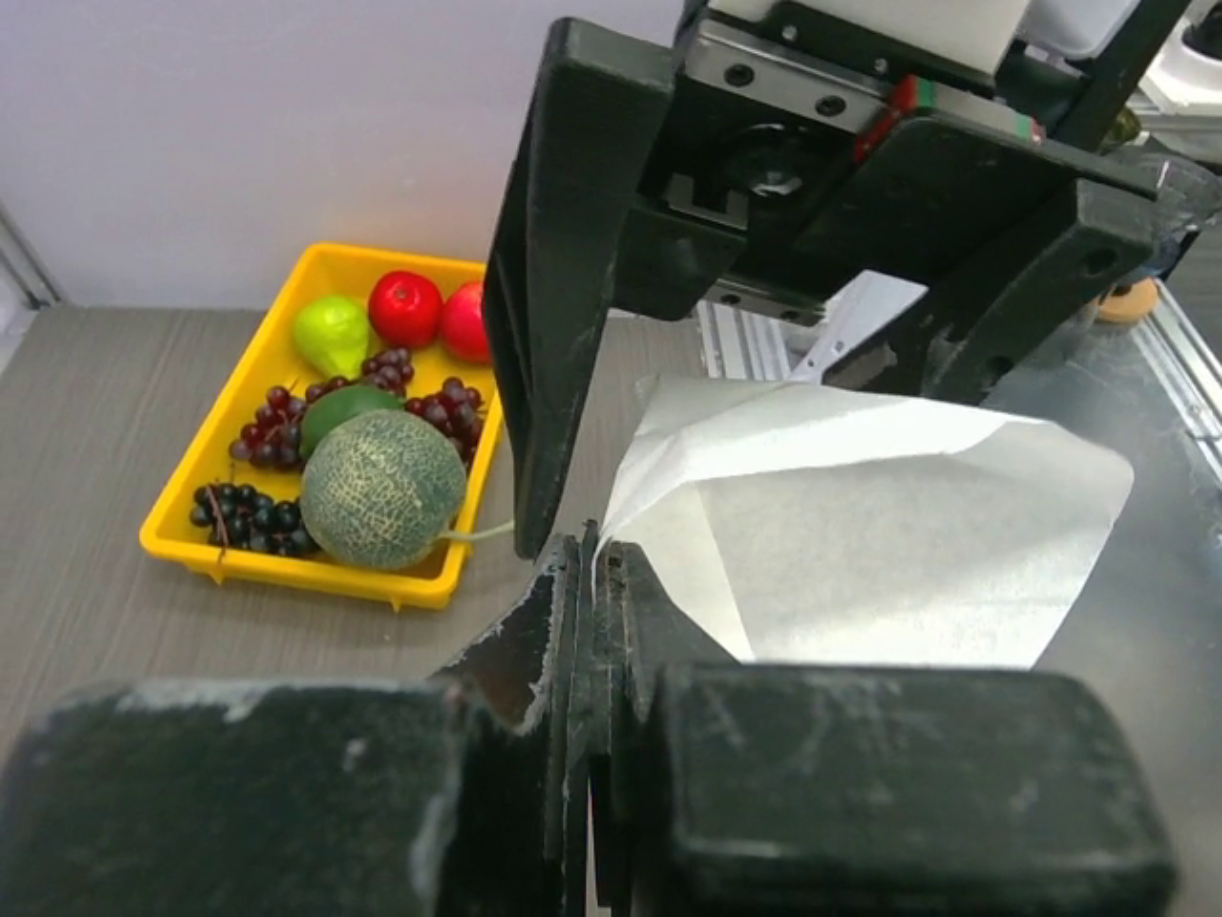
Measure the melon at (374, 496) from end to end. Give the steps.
Actual size ≈ 11.6 cm
Edge pixels: (329, 553), (433, 426)
Size in the image = √((433 - 329)² + (553 - 426)²) = 164 px
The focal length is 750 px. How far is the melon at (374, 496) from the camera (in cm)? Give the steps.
Distance = focal length × actual size / size in the image = 750 × 11.6 / 164 = 53.0 cm
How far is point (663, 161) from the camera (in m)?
0.173
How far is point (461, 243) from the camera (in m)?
0.800
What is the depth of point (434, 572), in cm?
59.3
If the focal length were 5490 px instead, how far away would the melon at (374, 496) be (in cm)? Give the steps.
Distance = focal length × actual size / size in the image = 5490 × 11.6 / 164 = 388.3 cm
